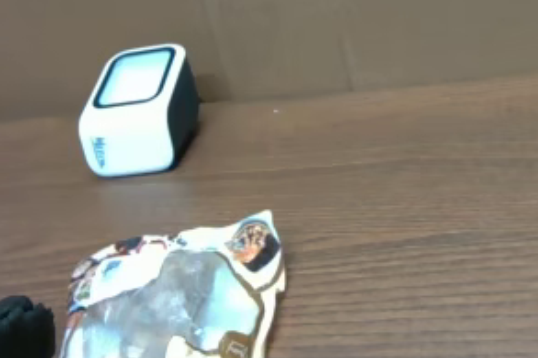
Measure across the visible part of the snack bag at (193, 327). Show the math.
True size ≈ 12.5 cm
Opposite edges: (67, 327), (269, 327)
Size in the image = 269 − 67 = 202 px
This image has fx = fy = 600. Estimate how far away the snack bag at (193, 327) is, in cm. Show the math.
Depth = focal length × true size ÷ size in the image = 600 × 12.5 ÷ 202 = 37.1 cm
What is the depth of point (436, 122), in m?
0.558
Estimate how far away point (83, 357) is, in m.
0.331
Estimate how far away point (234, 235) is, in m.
0.402
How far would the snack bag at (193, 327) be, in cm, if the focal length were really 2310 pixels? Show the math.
Depth = focal length × true size ÷ size in the image = 2310 × 12.5 ÷ 202 = 142.9 cm
